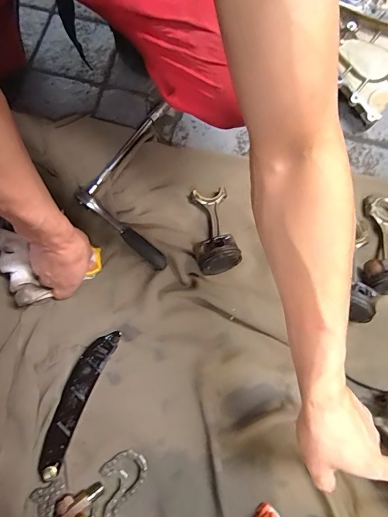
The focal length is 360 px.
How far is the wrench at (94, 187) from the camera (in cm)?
64.7
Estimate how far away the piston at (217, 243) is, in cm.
61.0
